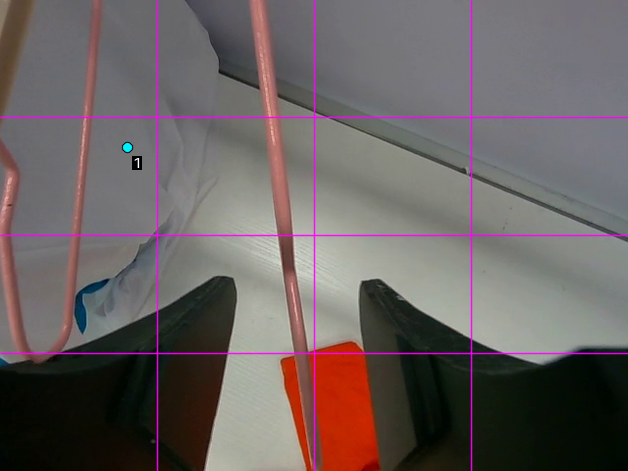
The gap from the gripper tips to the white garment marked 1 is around 30.3 cm.
